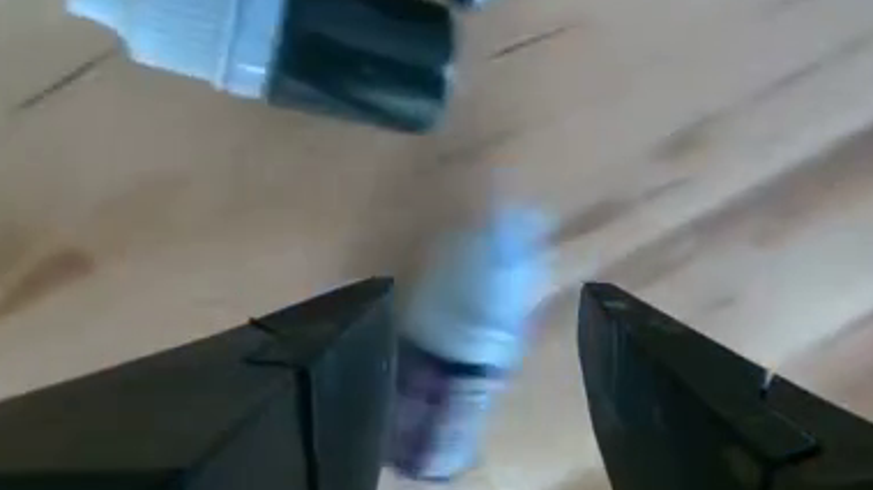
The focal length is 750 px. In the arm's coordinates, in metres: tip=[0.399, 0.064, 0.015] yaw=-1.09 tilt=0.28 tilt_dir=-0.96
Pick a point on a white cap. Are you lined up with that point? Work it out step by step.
White cap: pixel (459, 353)
Where the gripper would land: (458, 263)
Offset right in the image ≈ -0.002 m
Offset up in the image ≈ -0.012 m
Image right, in the arm's axes = (cos(yaw), sin(yaw)) = (cos(-1.09), sin(-1.09)) = (0.462, -0.887)
Image up, in the arm's axes = (-sin(yaw), cos(yaw)) = (0.887, 0.462)
Move = offset right × image right + offset up × image up = -0.002 × (0.462, -0.887) + (-0.012) × (0.887, 0.462) = (-0.012, -0.004) m
Goal = tip + move = (0.399, 0.064) + (-0.012, -0.004) = (0.387, 0.060) m
Length of the move = √((-0.012)² + (-0.004)²) = 0.013 m
Lined up (within 0.02 m)? 0.013 < 0.02, so yes
